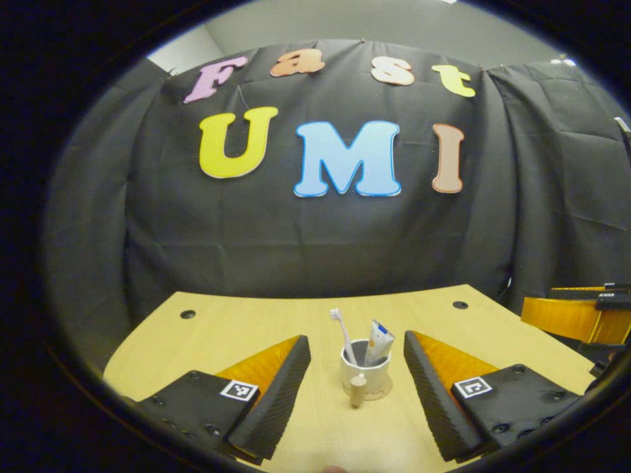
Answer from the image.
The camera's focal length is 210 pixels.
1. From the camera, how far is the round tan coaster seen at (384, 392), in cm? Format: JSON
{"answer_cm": 25.6}
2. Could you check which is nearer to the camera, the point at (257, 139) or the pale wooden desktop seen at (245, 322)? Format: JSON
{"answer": "pale wooden desktop seen at (245, 322)"}
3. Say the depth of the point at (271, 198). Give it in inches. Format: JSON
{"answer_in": 27.4}
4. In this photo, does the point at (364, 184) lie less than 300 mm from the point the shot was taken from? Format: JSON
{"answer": false}
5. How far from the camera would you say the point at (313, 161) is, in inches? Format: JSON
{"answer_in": 26.2}
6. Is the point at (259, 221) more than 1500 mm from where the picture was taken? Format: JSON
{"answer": false}
